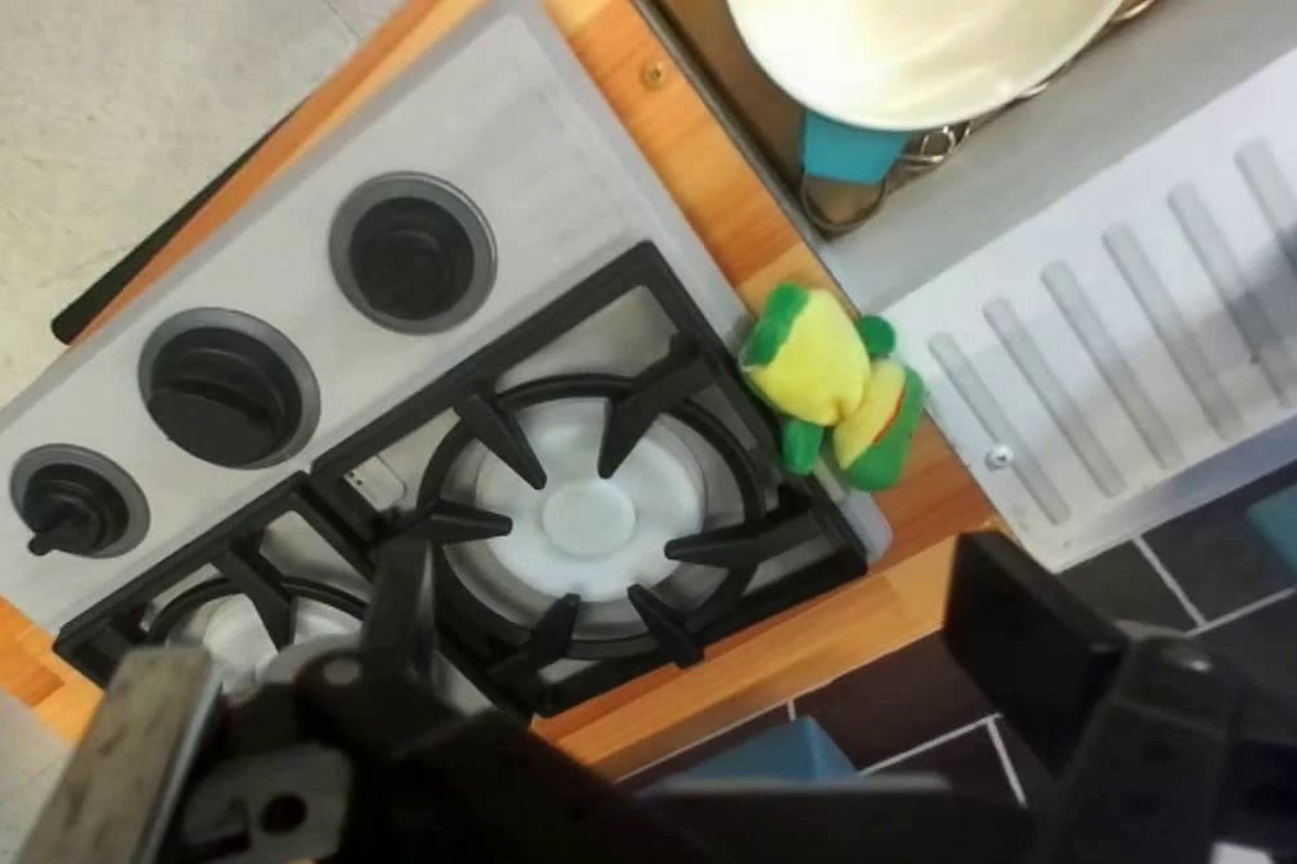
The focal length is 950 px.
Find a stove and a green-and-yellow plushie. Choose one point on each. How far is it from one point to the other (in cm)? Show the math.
Stove: at (402, 436), depth ≈ 29.9 cm
Green-and-yellow plushie: at (817, 365), depth ≈ 27.3 cm
Gap in the image plane ≈ 12.4 cm
Depth gap = 29.9 − 27.3 = 2.6 cm
Straight-line distance = √(gap in the image plane² + depth gap²) = √(12.4² + 2.6²) = 12.7 cm
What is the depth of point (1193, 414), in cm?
29.6
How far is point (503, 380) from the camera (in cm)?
29.1
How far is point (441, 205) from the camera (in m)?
0.265
